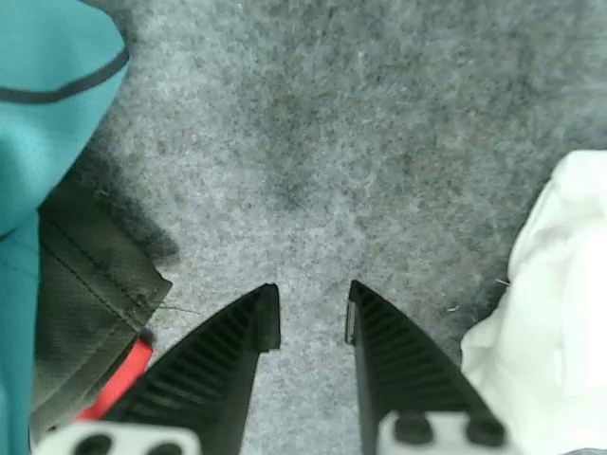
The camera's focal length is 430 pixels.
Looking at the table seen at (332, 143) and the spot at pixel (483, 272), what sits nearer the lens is the table seen at (332, 143).
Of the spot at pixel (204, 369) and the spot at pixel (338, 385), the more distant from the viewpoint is the spot at pixel (338, 385).
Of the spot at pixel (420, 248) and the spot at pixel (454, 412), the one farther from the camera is the spot at pixel (420, 248).
